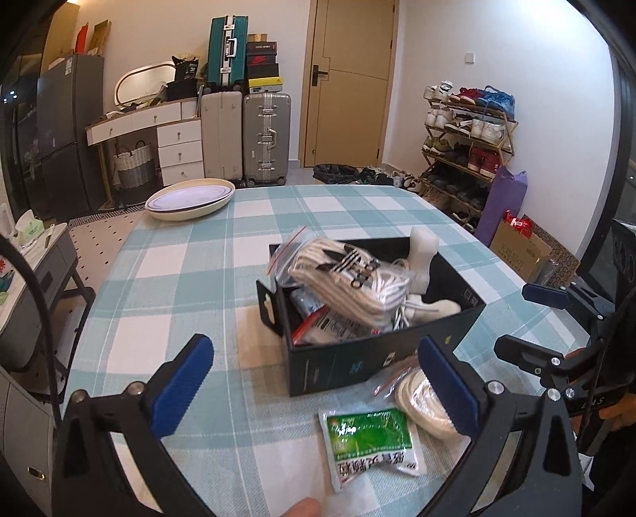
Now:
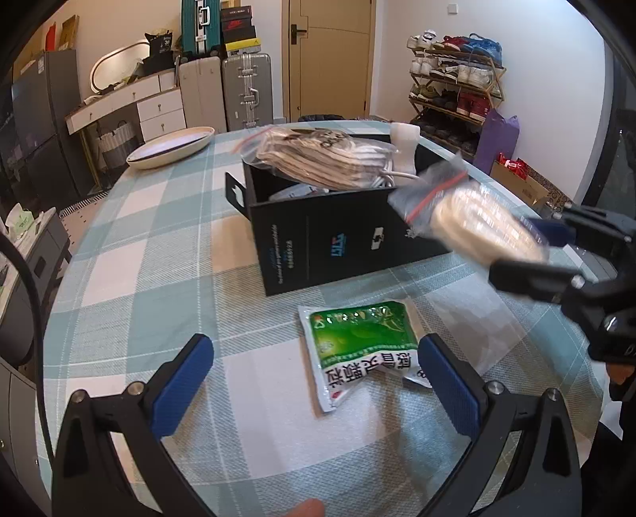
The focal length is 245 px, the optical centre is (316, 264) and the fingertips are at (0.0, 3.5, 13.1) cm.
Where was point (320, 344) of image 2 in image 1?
[335, 443]
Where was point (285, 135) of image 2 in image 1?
[318, 262]
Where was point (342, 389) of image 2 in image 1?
[349, 477]
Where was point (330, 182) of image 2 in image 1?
[355, 315]
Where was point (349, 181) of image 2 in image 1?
[372, 320]
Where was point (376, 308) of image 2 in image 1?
[381, 414]
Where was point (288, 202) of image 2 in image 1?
[321, 346]
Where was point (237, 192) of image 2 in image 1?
[268, 307]
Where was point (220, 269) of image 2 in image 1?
[247, 365]
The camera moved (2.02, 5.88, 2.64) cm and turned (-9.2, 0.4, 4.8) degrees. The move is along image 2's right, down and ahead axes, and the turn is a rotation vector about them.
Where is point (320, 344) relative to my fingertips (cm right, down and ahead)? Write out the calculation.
In image 1: (335, 443)
Lens distortion: too large to triangulate
Depth ≈ 13.7 cm
Right of the camera = (x - centre x) · depth / focal length = (320 - 316) · 13.7 / 245 = 0.2 cm
Down from the camera = (y - centre y) · depth / focal length = (344 - 264) · 13.7 / 245 = 4.5 cm
Offset = (right, down, depth) - fingertips = (0.2, 4.5, 13.7) - (0.0, 3.5, 13.1) = (0.2, 1.0, 0.6) cm
Between the fingers? maybe
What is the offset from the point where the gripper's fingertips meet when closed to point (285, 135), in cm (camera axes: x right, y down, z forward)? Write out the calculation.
In image 1: (318, 262)
Lens distortion: too large to triangulate
Depth ≈ 15.1 cm
Right of the camera ≈ -2.2 cm
Down from the camera ≈ -8.9 cm
Offset = (right, down, depth) - fingertips = (-2.2, -8.9, 15.1) - (0.0, 3.5, 13.1) = (-2.2, -12.4, 2.0) cm
Between the fingers? no
